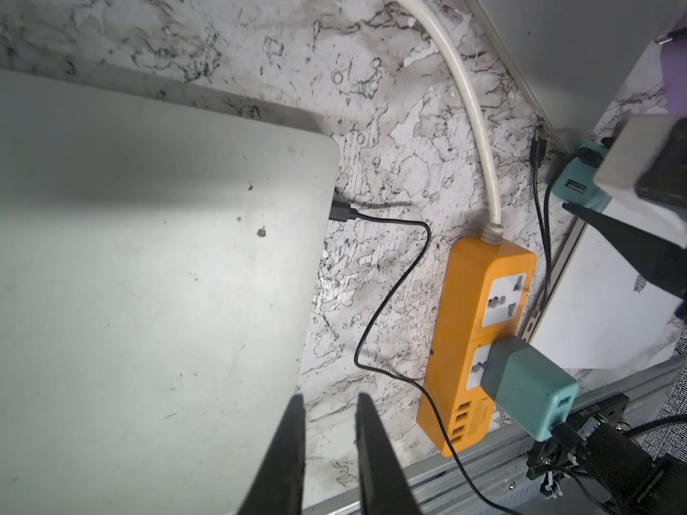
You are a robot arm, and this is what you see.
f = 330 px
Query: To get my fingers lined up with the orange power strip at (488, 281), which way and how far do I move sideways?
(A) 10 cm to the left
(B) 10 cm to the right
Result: B
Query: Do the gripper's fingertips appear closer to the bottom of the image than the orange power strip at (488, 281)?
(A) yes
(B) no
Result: A
